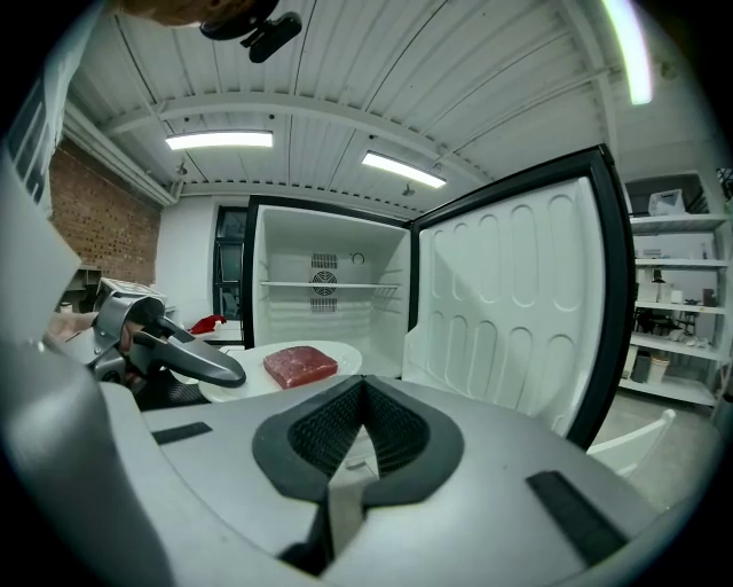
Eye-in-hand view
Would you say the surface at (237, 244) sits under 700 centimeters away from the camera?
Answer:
Yes.
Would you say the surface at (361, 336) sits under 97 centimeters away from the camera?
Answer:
Yes.
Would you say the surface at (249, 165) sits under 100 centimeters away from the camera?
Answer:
No.
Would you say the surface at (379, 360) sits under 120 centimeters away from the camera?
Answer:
Yes.
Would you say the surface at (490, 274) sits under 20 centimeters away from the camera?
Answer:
No.
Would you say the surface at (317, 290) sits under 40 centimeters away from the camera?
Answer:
No.
